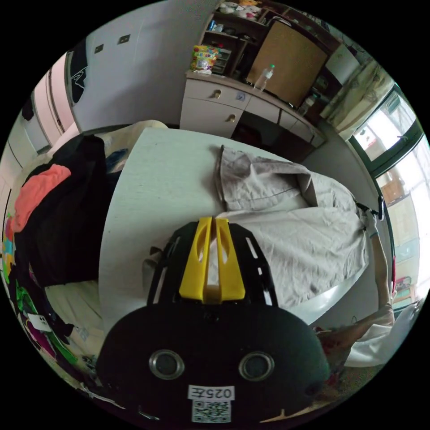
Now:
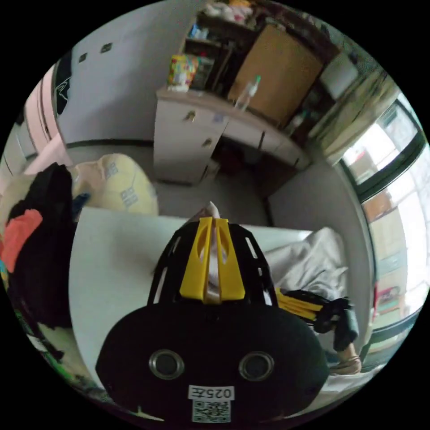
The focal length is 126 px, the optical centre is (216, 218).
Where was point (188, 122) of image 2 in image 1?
[214, 99]
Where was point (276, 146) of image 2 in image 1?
[293, 123]
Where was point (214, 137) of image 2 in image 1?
[237, 113]
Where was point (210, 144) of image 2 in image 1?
[234, 119]
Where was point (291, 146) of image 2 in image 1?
[306, 124]
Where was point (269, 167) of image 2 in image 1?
[285, 147]
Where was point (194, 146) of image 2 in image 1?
[218, 122]
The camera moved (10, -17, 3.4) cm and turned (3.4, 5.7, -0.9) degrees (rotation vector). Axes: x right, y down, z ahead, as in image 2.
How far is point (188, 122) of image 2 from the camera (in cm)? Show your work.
Match in image 1: (214, 99)
Lens distortion: too large to triangulate
Depth by eye ≈ 60.4 cm
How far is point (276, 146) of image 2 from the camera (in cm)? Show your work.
Match in image 1: (293, 123)
Lens distortion: too large to triangulate
Depth by eye ≈ 80.4 cm
